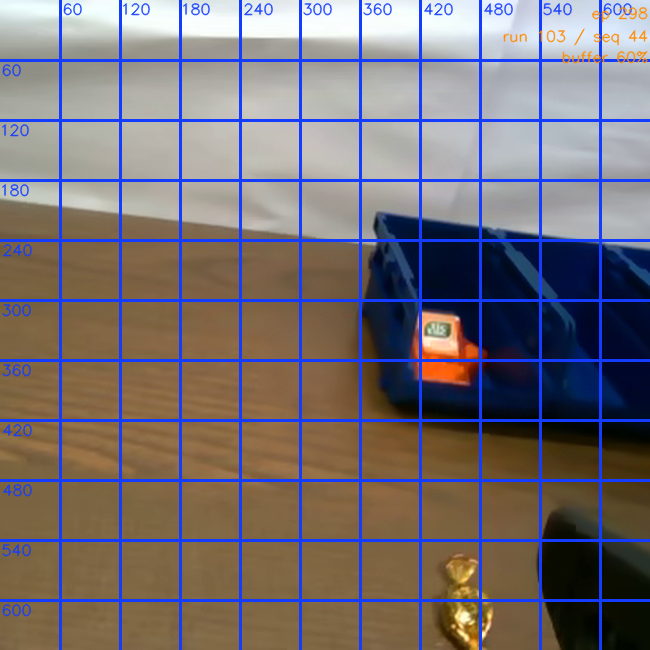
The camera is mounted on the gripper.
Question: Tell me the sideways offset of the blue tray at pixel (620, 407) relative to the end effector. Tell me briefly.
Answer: I'd say 23 cm right.

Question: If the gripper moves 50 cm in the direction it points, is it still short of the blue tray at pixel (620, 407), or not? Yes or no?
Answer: No.

